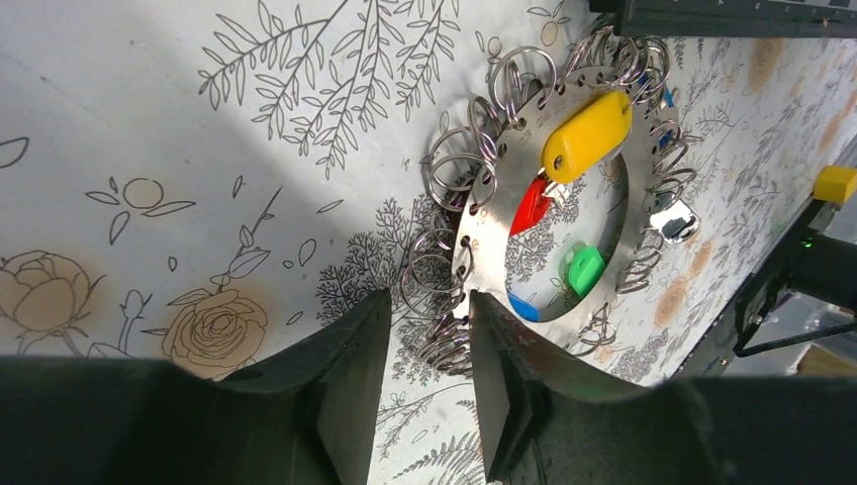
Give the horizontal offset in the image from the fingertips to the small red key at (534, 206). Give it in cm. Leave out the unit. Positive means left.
-4.5
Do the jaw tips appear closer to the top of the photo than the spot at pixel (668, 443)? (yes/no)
Yes
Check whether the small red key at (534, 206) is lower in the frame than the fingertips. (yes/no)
No
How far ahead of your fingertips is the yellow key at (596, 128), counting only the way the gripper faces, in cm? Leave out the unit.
6.2
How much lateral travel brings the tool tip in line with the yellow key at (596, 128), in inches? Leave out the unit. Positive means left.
-2.6
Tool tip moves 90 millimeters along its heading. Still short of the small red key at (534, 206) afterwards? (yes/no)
No
